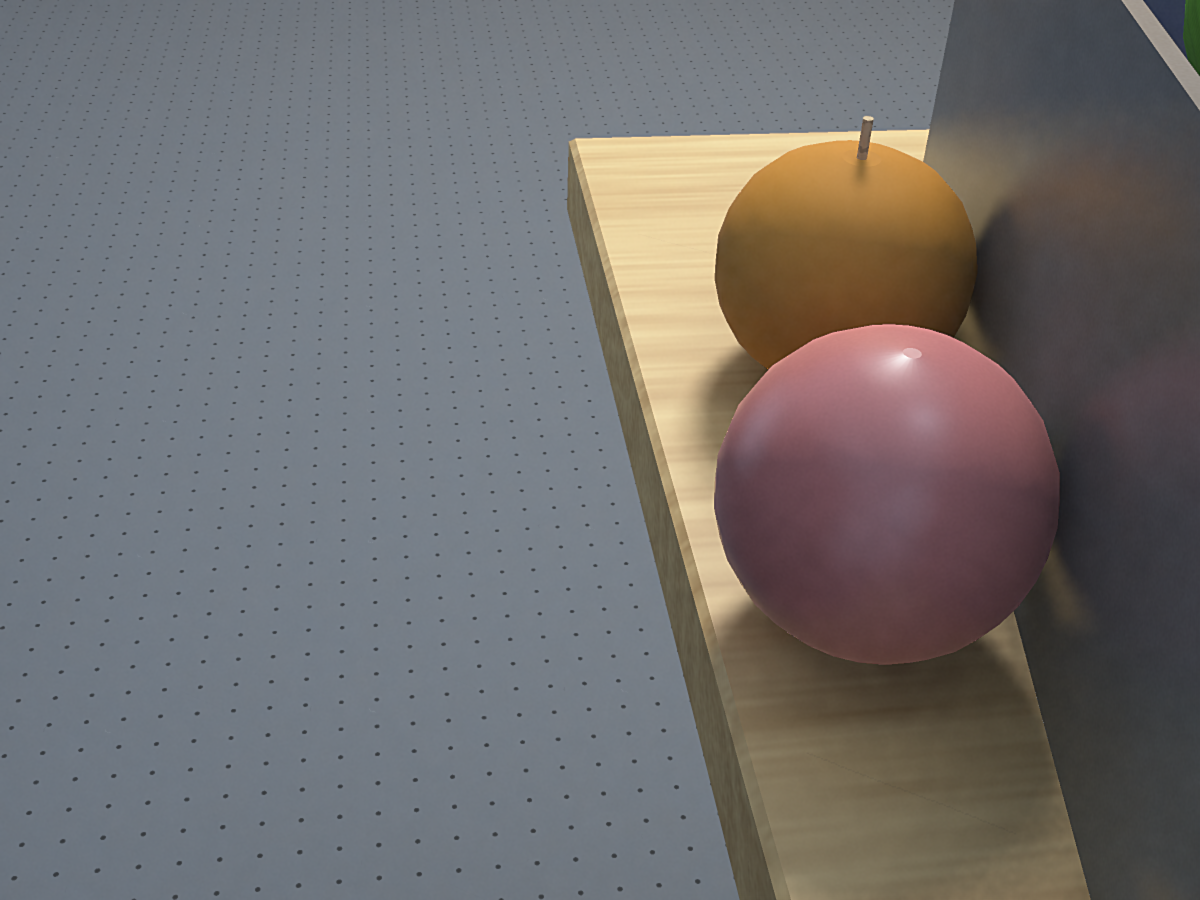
- How far is the surface at (1049, 160) from where the picture was taken (cm)? Roughly is fine.
- 29cm
- please estimate depth for the ball at (886, 494)
(Unit: cm) Roughly is fine.
- 24cm
- Is the surface at (1019, 439) farther from the camera than the surface at (937, 27)? True or false?
- False
- Estimate the camera's range to the surface at (261, 680). (Unit: cm) Roughly is fine.
- 120cm
- How far does the camera sit from the surface at (1023, 558) (cm)? Roughly is fine.
- 25cm
